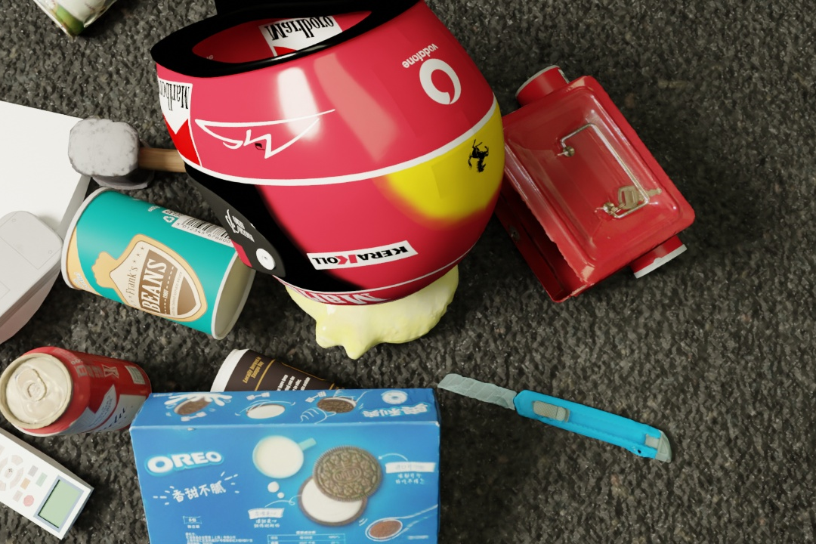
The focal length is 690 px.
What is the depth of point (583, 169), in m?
0.54
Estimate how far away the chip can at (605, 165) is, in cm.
66.9
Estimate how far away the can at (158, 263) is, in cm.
63.6
